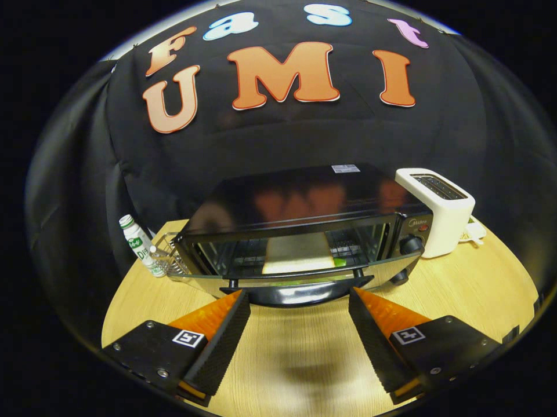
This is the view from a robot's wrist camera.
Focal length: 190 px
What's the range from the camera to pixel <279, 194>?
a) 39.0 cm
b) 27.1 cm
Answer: b
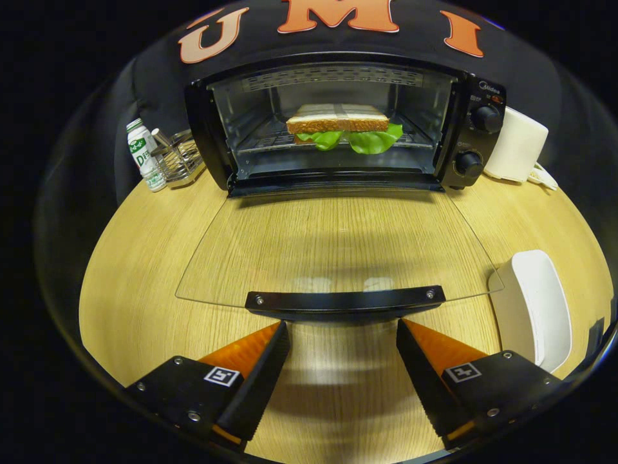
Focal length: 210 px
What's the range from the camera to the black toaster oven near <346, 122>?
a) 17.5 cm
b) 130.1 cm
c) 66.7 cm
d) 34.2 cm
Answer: a
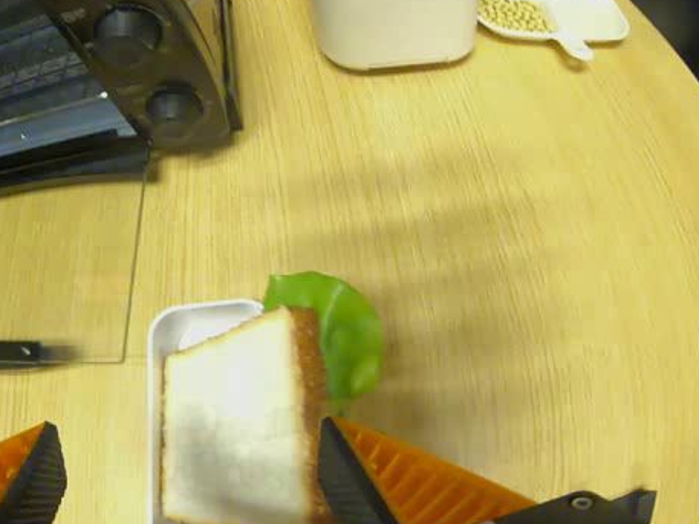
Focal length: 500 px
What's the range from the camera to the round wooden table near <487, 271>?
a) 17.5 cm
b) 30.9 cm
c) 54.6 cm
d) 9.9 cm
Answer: b
